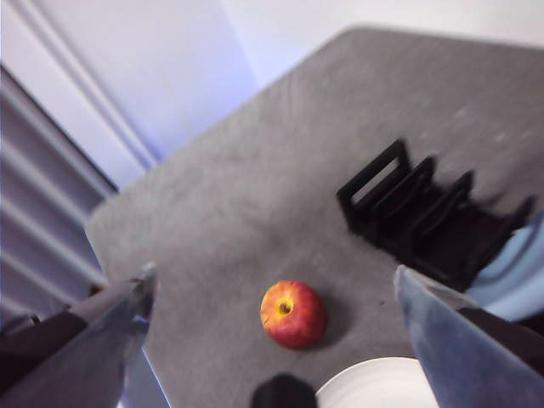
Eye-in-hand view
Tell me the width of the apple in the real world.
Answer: 0.072 meters or so.
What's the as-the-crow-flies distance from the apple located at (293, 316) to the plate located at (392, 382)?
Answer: approx 0.111 meters
